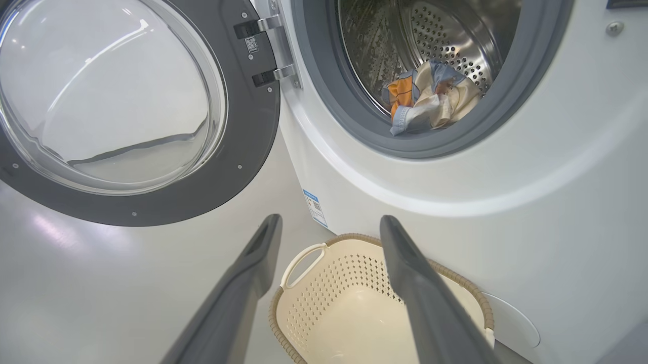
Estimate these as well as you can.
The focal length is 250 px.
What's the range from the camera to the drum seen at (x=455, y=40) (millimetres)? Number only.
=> 536
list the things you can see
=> A washing machine with an open door, bunched cloth, a cream basket, two gripper fingers and a pale floor.
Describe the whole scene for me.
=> A white front-loading washer stands with its round door swung open to the left, and a small bunch of blue, cream and orange cloth sits at the front of its metal drum. A cream basket with a brown rim is on the pale floor below. Two dark gripper fingers reach in from the bottom of the view.
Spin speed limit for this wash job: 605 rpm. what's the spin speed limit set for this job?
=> The spin speed limit is 605 rpm.
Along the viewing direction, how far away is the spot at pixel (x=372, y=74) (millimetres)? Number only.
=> 584
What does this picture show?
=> A two-fingered gripper is over a cream laundry basket in front of an open front-loading washing machine with some cloth inside.
